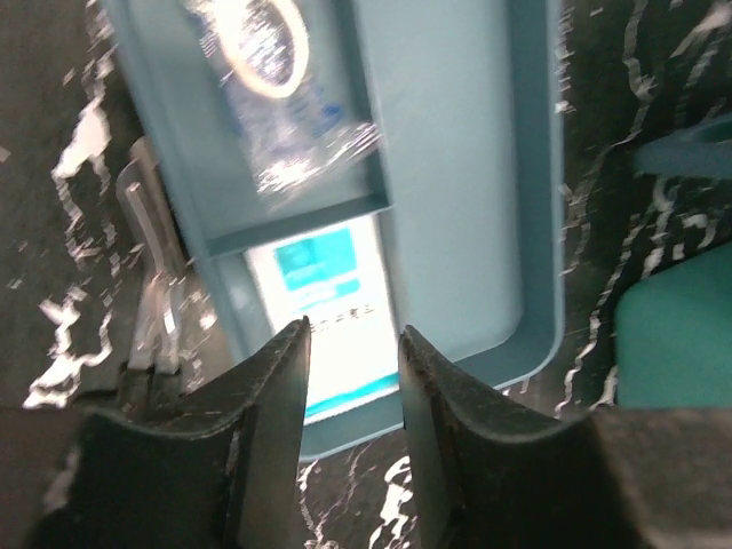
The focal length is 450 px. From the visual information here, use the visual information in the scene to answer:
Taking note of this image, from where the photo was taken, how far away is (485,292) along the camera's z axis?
236 mm

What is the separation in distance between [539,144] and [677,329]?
0.462ft

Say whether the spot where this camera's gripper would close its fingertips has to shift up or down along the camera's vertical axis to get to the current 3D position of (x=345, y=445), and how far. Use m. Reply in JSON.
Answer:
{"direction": "down", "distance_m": 0.060}

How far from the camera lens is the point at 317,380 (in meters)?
0.220

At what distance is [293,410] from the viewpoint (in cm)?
11.8

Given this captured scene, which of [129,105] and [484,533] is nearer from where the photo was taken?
[484,533]

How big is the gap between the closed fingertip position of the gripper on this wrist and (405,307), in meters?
0.079

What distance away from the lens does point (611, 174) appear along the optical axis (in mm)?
237

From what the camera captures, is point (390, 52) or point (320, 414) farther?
point (320, 414)

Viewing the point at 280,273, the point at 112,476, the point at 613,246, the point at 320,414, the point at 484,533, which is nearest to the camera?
the point at 112,476

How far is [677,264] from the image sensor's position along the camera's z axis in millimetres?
274

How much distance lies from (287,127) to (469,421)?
127 millimetres

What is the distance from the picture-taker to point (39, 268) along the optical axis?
0.172 m

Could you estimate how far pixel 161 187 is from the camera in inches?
6.90

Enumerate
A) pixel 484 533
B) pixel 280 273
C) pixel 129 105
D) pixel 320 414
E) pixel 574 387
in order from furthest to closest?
1. pixel 574 387
2. pixel 320 414
3. pixel 280 273
4. pixel 129 105
5. pixel 484 533

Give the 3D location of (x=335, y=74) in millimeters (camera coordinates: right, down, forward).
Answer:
(-9, -80, 176)

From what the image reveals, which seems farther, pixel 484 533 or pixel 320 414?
pixel 320 414

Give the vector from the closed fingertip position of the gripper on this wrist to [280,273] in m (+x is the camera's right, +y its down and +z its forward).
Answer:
(-0.032, -0.020, 0.045)

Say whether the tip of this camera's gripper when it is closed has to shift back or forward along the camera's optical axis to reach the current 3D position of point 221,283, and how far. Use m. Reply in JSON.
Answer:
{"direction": "forward", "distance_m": 0.035}

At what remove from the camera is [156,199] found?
176mm

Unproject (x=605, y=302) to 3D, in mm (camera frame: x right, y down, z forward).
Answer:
(149, 15, 269)

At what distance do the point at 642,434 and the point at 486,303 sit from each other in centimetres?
21.2

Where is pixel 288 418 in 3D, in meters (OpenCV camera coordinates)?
(-0.017, 0.034, 0.110)

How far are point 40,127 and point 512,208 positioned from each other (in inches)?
7.95

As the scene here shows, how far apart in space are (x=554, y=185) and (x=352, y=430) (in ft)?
0.480

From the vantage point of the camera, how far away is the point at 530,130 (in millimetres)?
199

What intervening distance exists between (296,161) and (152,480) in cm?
13.2
